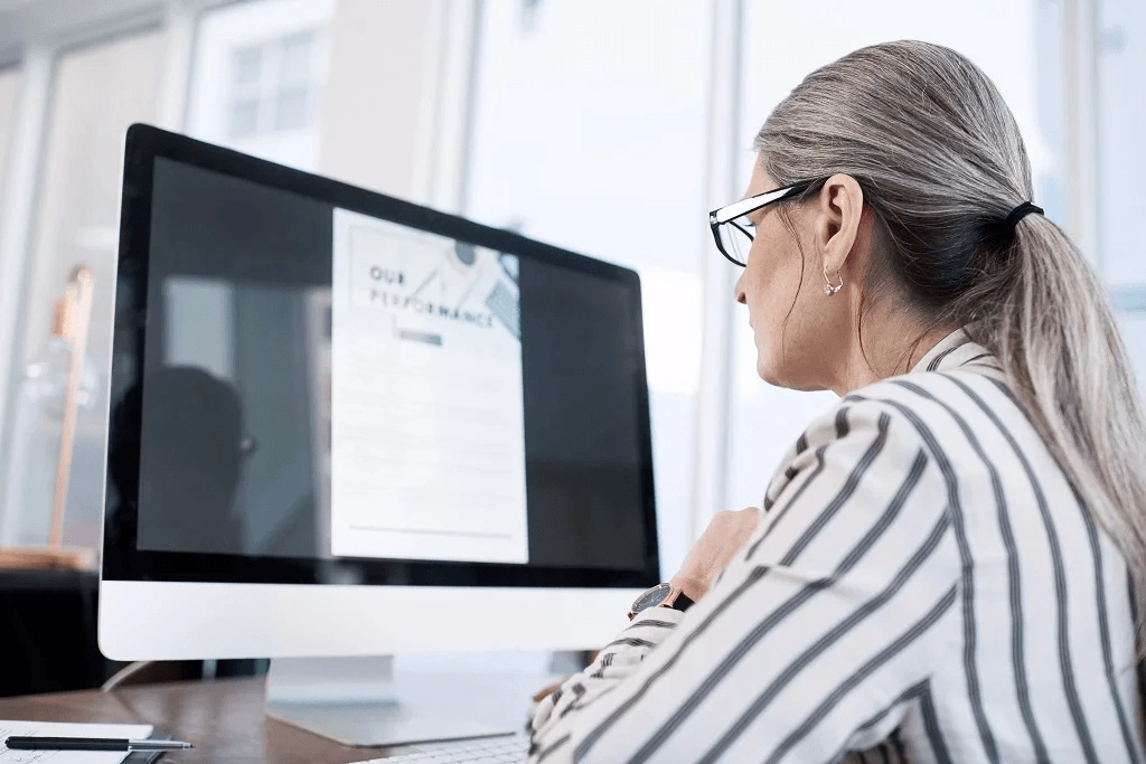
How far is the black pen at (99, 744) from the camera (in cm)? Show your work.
Edge pixels: (5, 742), (193, 746)
Actual span across the line of sight ≈ 13.4 cm
Apparent span = √((193 - 5)² + (746 - 742)²) = 188 px
Focal length ≈ 1050 px
Depth = focal length × actual span / apparent span = 1050 × 13.4 / 188 = 74.8 cm
